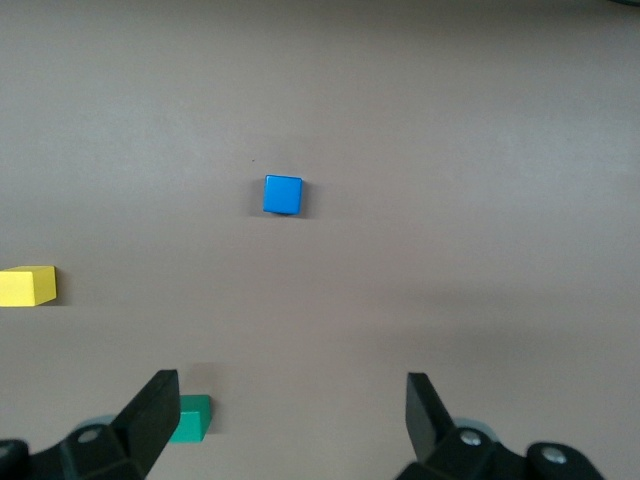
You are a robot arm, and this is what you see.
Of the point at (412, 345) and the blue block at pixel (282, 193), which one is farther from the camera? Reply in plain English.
Ranking the blue block at pixel (282, 193) and the point at (412, 345) by depth, the farther comes out as the point at (412, 345).
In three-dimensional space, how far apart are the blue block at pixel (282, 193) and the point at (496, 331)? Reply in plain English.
The distance of the blue block at pixel (282, 193) from the point at (496, 331) is about 40.1 cm.
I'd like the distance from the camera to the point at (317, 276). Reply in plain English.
The point at (317, 276) sits 59.4 cm from the camera.
